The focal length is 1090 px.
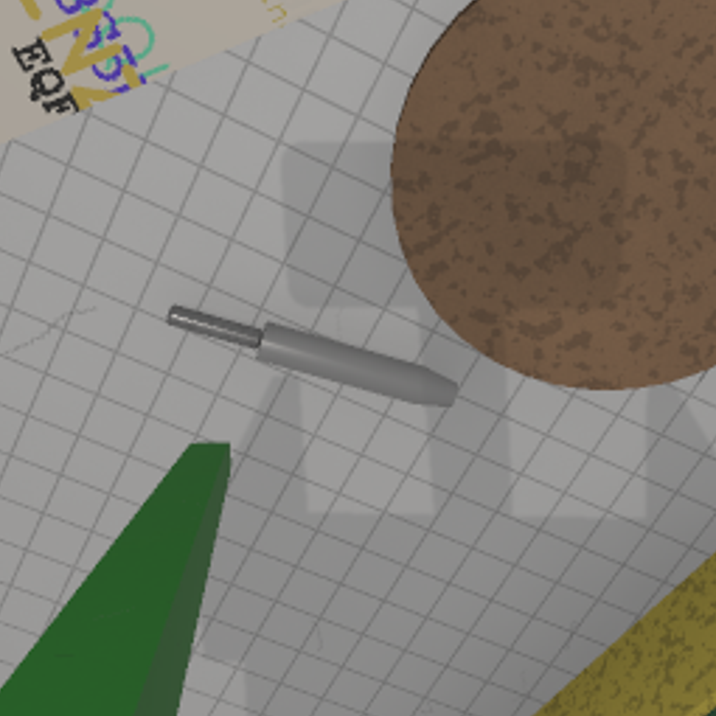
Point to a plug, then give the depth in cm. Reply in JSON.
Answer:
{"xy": [327, 358], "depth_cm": 20.6}

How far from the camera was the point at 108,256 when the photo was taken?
206 mm

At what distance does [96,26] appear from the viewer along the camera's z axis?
0.185 meters

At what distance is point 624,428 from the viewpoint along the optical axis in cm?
22.0

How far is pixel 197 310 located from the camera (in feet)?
0.690

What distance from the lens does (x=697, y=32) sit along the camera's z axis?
17.9 cm

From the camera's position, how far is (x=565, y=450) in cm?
22.3

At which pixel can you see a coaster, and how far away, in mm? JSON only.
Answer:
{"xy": [627, 161], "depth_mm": 190}
